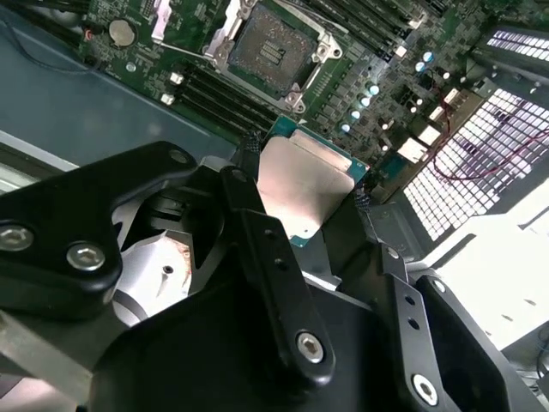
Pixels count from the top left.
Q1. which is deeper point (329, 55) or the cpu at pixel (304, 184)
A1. point (329, 55)

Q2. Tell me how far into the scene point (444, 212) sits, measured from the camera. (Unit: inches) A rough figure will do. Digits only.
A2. 10

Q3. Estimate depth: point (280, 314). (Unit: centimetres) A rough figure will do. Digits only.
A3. 7

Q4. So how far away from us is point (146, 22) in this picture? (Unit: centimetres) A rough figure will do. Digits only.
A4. 28

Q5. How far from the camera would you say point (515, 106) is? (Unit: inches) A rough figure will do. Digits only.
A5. 10

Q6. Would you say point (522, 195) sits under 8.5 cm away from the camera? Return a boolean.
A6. False

